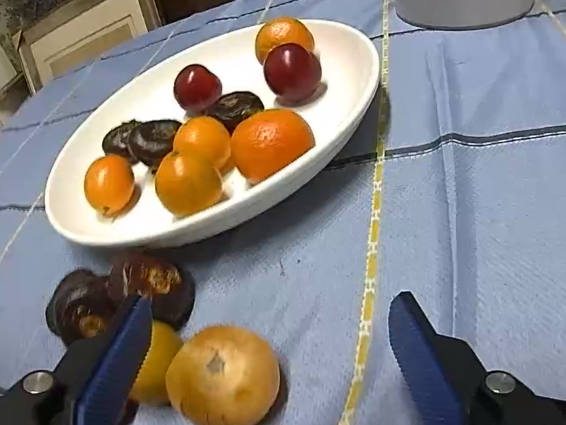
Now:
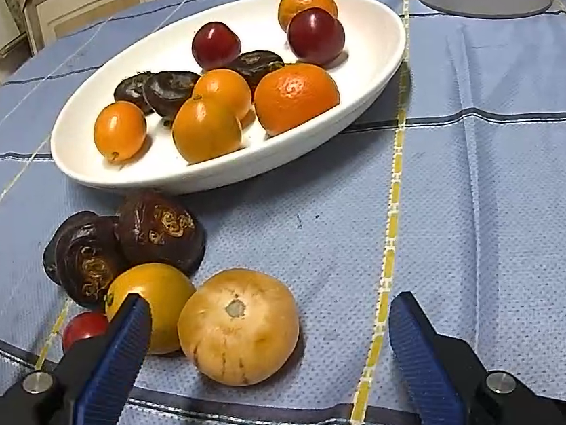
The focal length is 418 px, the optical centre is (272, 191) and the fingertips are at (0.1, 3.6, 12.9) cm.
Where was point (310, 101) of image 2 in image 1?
[283, 148]
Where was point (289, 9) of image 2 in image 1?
[265, 44]
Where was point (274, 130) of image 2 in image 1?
[252, 179]
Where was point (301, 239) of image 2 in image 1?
[285, 286]
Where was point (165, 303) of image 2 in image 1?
[154, 361]
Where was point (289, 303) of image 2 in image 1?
[268, 356]
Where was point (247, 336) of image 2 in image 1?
[227, 390]
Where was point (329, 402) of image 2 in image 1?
out of view
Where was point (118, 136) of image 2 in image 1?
[106, 190]
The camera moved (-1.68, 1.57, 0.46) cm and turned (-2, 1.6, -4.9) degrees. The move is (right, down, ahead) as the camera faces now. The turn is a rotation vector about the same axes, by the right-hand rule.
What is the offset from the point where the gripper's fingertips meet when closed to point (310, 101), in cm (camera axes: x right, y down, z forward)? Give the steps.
Match in image 1: (283, 148)
Lens distortion: small
Corrected for the turn = (283, 148) rotated by (2, -1.6, 4.9) degrees = (276, 134)
Parallax in x = 276 - 310 = -34 px
Pixels from centre = 276 - 272 = 4 px
Depth = (focal length * move right - pixels from centre * move ahead) / parallax = (418 * (-1.68) - 4 * 0.46) / (-34) = (-702.24 - 1.84) / (-34) = -704.08 / (-34) = 20.7 cm
Right of the camera = (x - centre x) * depth / focal length = (310 - 272) * 20.7 / 418 = 1.9 cm
Down from the camera = (y - centre y) * depth / focal length = (101 - 191) * 20.7 / 418 = -4.5 cm
Offset = (right, down, depth) - fingertips = (1.9, -4.5, 20.7) - (0.1, 3.6, 12.9) = (1.8, -8.1, 7.8) cm
Between the fingers? no
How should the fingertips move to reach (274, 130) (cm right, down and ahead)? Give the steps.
Match in image 1: (252, 179)
Lens distortion: small
Corrected for the turn = (252, 179) rotated by (2, -1.6, 4.9) degrees = (242, 162)
Parallax in x = 242 - 274 = -32 px
Pixels from centre = 242 - 272 = -30 px
Depth = (focal length * move right - pixels from centre * move ahead) / parallax = (418 * (-1.68) - (-30) * 0.46) / (-32) = (-702.24 - (-13.8)) / (-32) = -688.44 / (-32) = 21.5 cm
Right of the camera = (x - centre x) * depth / focal length = (274 - 272) * 21.5 / 418 = 0.1 cm
Down from the camera = (y - centre y) * depth / focal length = (130 - 191) * 21.5 / 418 = -3.1 cm
Offset = (right, down, depth) - fingertips = (0.1, -3.1, 21.5) - (0.1, 3.6, 12.9) = (0.0, -6.7, 8.6) cm
Between the fingers? no
